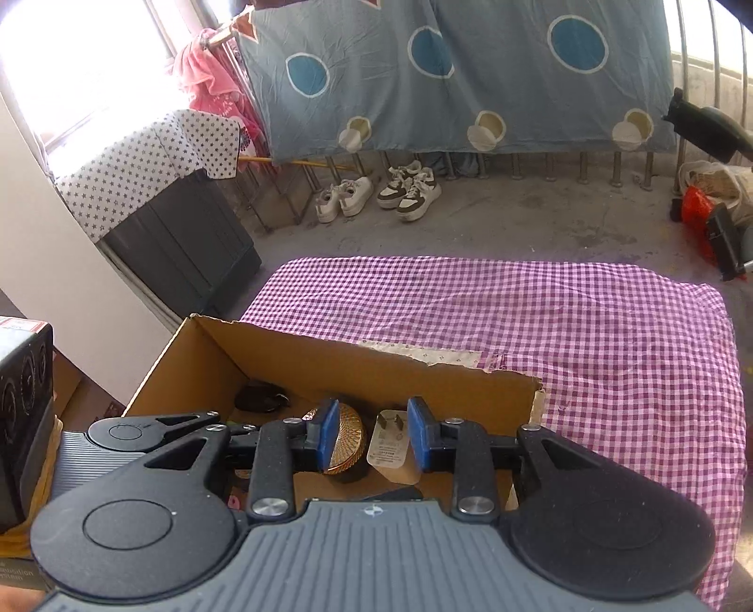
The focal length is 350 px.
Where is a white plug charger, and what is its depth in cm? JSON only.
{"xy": [390, 447], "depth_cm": 21.4}
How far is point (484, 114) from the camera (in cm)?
103.5
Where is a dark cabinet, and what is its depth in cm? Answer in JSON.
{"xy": [188, 245], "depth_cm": 102.5}
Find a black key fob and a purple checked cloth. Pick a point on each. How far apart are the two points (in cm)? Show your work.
Black key fob: pixel (261, 399), depth: about 32.0 cm
Purple checked cloth: pixel (588, 353), depth: about 24.9 cm
Difference in the image plane: about 28.6 cm
Depth difference = 32.0 - 24.9 = 7.1 cm
Total distance = sqrt(difference in the image plane^2 + depth difference^2) = sqrt(28.6^2 + 7.1^2) = 29.5 cm
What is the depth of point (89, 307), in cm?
69.5
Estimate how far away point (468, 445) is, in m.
0.083
